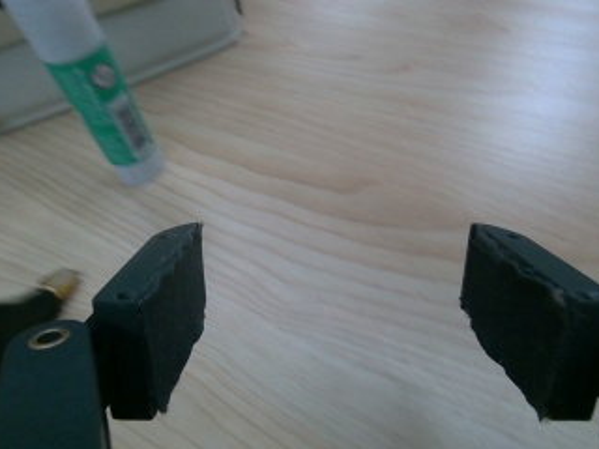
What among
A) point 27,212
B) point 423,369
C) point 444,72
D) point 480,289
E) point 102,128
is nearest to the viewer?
point 480,289

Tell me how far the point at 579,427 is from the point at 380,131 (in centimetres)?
15.3

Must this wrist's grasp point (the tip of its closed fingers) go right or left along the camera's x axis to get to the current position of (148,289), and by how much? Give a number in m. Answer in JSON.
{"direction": "left", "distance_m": 0.036}

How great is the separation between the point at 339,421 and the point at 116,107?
0.511ft

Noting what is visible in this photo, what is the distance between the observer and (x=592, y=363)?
0.222 feet

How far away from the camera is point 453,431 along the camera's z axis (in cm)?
13.4

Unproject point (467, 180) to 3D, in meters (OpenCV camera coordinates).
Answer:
(0.080, -0.021, 0.194)

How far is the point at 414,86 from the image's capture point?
0.238 m

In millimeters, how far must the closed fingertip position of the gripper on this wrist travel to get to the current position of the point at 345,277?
61

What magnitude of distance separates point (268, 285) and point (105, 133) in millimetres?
101

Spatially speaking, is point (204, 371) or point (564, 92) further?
point (564, 92)

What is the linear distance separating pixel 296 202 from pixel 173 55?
0.472 feet

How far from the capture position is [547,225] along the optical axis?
0.175 meters

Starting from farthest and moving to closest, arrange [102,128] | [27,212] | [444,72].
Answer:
[444,72]
[27,212]
[102,128]

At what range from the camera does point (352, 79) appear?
24.8cm

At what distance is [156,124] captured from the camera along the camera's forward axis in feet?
0.788

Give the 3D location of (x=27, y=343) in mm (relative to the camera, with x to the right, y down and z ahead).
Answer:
(-42, 19, 63)

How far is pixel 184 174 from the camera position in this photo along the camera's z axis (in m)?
0.214

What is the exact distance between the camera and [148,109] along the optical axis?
0.249 m

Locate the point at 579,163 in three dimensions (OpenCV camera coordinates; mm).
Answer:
(134, -29, 193)

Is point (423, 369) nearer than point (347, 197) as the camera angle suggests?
Yes

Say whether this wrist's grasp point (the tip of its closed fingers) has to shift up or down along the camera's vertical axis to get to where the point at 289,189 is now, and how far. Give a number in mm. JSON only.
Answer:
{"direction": "up", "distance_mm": 23}

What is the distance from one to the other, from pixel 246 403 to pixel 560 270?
0.112 meters

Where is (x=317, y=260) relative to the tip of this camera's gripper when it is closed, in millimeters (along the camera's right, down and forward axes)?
(-1, 9, 64)

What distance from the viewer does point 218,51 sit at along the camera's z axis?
277 mm

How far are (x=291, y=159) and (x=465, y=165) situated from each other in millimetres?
87
